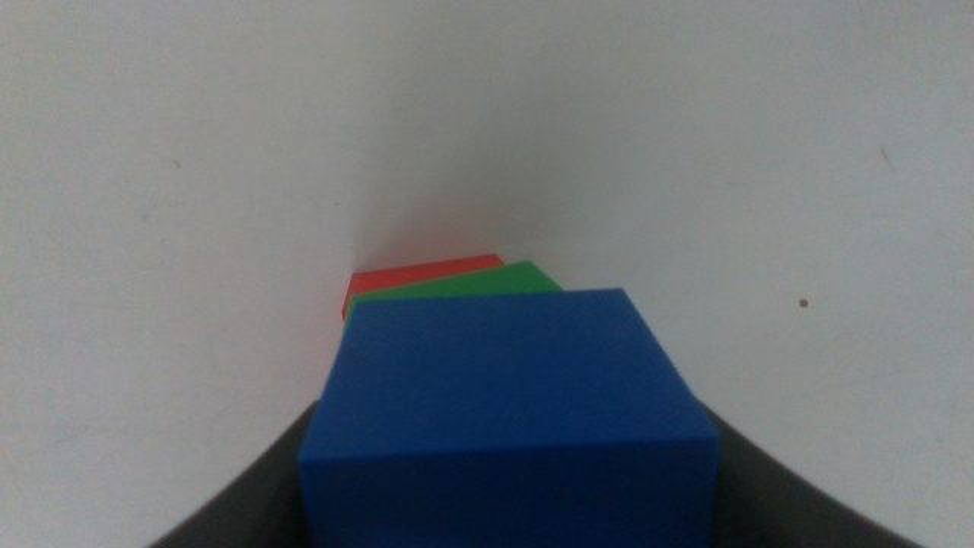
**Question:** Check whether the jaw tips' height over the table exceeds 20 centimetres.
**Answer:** no

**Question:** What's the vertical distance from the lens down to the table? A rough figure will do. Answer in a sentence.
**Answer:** The camera is at 24 centimetres.

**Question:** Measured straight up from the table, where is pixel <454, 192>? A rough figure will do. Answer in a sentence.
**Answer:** It's 0 centimetres up.

